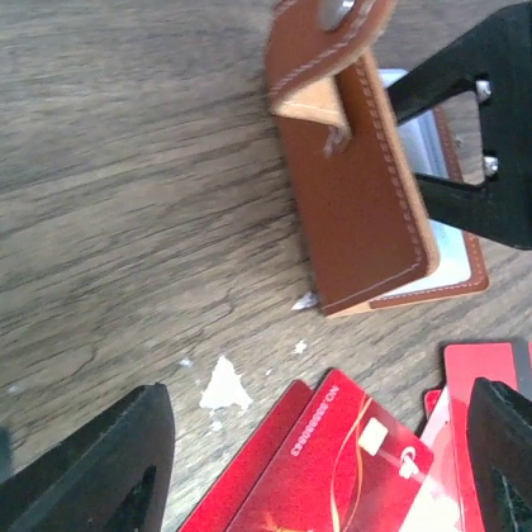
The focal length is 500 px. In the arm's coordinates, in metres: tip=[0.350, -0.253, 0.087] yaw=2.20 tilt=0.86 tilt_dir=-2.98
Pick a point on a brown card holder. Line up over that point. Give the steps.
Brown card holder: pixel (359, 202)
Where the gripper would land: (214, 404)
Error right in the picture ≈ 0.022 m
Error up in the picture ≈ 0.053 m
Picture right, in the arm's axes = (cos(yaw), sin(yaw)) = (cos(2.20), sin(2.20)) = (-0.589, 0.808)
Picture up, in the arm's axes = (-sin(yaw), cos(yaw)) = (-0.808, -0.589)
Move = error right · picture right + error up · picture up = 0.022 · (-0.589, 0.808) + 0.053 · (-0.808, -0.589) = (-0.056, -0.013) m
Target = tip + move = (0.350, -0.253) + (-0.056, -0.013) = (0.294, -0.266) m
Length of the move = √((-0.056)² + (-0.013)²) = 0.057 m
Lined up already (within 0.02 m)? 0.057 ≥ 0.02, so no
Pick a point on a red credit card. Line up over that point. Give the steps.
Red credit card: pixel (347, 471)
Where the gripper would land: (214, 404)
Error right in the picture ≈ 0.048 m
Error up in the picture ≈ -0.024 m
Picture right, in the arm's axes = (cos(yaw), sin(yaw)) = (cos(2.20), sin(2.20)) = (-0.589, 0.808)
Picture up, in the arm's axes = (-sin(yaw), cos(yaw)) = (-0.808, -0.589)
Move = error right · picture right + error up · picture up = 0.048 · (-0.589, 0.808) + (-0.024) · (-0.808, -0.589) = (-0.009, 0.053) m
Target = tip + move = (0.350, -0.253) + (-0.009, 0.053) = (0.341, -0.200) m
Length of the move = √((-0.009)² + 0.053²) = 0.054 m
Lined up already (within 0.02 m)? 0.054 ≥ 0.02, so no
